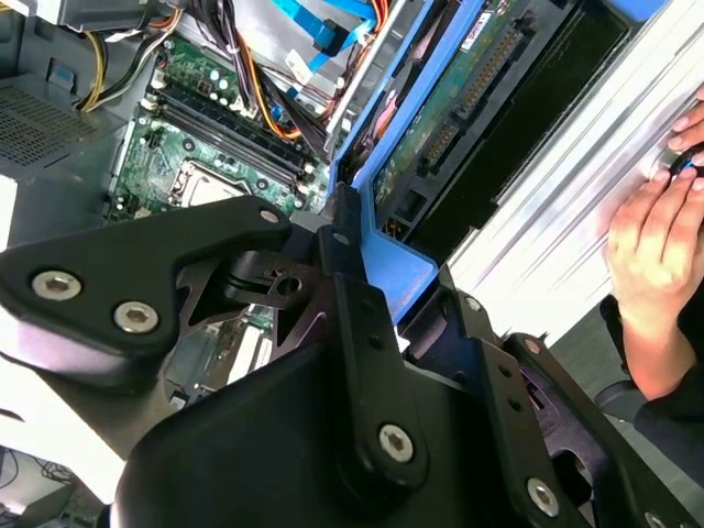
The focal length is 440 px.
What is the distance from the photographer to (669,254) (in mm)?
390

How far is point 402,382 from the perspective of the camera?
79mm

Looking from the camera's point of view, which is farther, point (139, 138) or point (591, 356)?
point (591, 356)

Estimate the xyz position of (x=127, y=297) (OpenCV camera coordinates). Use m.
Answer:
(-0.036, 0.006, 0.070)

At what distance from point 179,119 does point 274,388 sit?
366 millimetres

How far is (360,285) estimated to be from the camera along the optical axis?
9.8 centimetres

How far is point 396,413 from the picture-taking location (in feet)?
0.235

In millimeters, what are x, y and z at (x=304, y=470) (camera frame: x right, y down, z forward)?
(-7, 30, 63)

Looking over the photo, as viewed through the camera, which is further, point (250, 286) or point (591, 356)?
point (591, 356)

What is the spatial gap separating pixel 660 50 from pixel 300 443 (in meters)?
0.454

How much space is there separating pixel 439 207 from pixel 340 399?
0.276 ft

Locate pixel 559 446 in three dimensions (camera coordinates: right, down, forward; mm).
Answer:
(50, 44, 103)

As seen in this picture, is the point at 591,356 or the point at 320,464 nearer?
the point at 320,464

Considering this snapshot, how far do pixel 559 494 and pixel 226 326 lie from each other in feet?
1.481

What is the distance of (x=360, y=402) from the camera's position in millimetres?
70

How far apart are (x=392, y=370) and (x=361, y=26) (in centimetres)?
28.4

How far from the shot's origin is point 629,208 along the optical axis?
1.366 ft

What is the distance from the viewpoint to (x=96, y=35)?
32.7cm

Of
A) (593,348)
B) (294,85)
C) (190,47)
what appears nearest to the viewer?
(294,85)

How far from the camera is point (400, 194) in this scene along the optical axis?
0.464ft

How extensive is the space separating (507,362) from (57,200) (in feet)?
1.202

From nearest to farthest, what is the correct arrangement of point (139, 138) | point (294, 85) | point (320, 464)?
1. point (320, 464)
2. point (294, 85)
3. point (139, 138)

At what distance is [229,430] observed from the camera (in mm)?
63
